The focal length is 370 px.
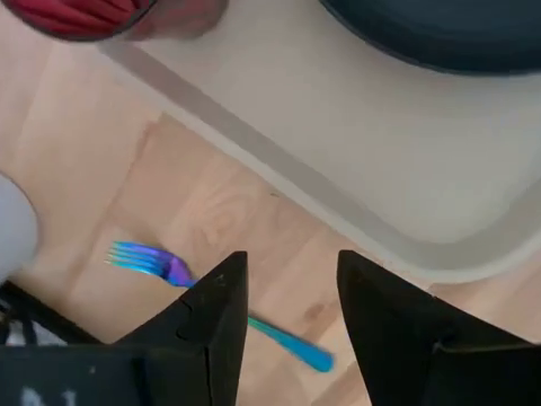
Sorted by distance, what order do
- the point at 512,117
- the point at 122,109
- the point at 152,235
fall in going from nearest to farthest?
the point at 512,117 < the point at 122,109 < the point at 152,235

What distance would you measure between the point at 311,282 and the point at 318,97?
14.2 centimetres

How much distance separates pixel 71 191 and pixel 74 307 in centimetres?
11.5

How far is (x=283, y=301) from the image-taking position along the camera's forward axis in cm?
30.1

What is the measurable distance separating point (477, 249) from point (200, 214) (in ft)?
0.67

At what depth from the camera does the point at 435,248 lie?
266mm

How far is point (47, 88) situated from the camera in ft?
0.90

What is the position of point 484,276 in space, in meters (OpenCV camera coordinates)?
(0.145, 0.050, 0.250)

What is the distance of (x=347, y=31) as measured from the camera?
237mm

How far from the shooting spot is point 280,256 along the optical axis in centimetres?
29.0

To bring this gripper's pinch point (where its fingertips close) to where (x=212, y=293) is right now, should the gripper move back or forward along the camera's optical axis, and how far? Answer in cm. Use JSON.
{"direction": "back", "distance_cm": 3.5}

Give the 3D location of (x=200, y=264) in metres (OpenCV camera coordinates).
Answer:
(-0.059, 0.051, 0.302)

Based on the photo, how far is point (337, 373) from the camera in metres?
0.31

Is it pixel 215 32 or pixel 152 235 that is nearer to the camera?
pixel 215 32

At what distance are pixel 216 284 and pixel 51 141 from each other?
27.4 cm

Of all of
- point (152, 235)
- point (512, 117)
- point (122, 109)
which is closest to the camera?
point (512, 117)

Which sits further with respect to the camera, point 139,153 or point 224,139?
point 139,153

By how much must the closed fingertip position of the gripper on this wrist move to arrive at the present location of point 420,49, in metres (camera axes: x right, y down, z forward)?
(0.076, -0.105, 0.094)

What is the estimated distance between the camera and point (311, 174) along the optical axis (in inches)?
10.40

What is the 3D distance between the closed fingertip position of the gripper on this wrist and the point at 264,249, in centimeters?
18.2

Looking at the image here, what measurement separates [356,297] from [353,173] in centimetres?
18.4

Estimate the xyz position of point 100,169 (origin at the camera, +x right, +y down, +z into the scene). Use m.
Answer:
(-0.137, -0.027, 0.290)

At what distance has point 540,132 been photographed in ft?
0.79

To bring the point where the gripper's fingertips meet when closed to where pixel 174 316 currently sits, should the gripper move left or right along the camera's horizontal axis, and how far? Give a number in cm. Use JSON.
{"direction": "left", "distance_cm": 2.4}

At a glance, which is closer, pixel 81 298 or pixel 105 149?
pixel 105 149

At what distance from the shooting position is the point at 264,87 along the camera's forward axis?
0.835ft

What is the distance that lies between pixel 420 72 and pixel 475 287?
16.2 centimetres
